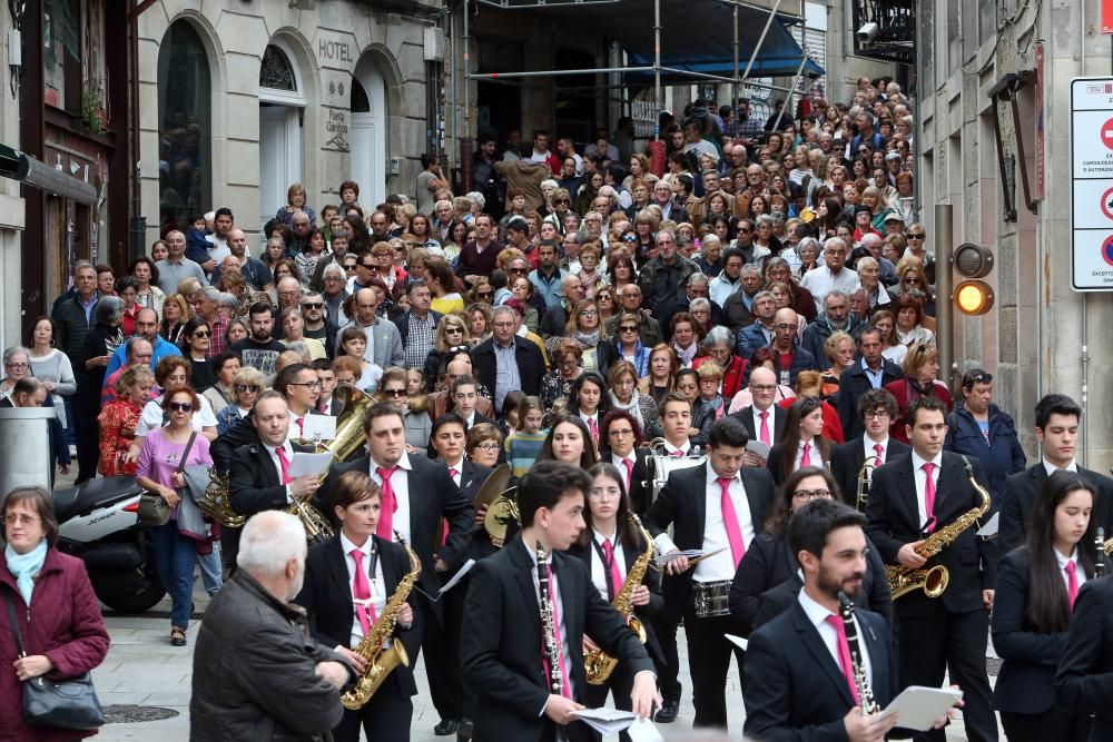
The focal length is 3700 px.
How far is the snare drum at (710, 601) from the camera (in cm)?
1922.7
